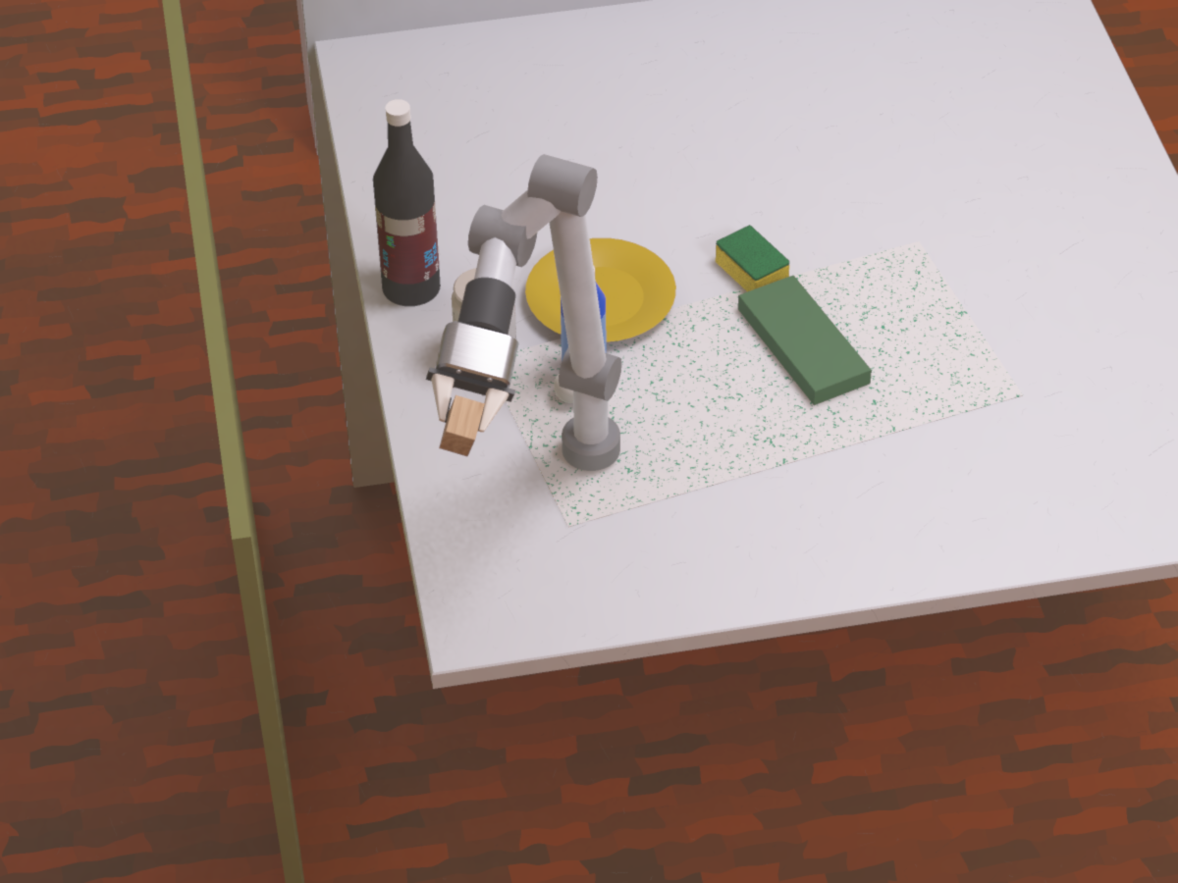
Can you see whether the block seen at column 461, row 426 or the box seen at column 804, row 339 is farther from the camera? The box
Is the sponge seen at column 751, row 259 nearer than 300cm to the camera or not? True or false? False
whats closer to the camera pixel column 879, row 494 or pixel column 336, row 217 Pixel column 879, row 494
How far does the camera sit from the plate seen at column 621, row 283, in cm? 359cm
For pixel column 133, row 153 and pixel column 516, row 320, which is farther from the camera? Pixel column 133, row 153
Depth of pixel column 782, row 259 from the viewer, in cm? 357cm
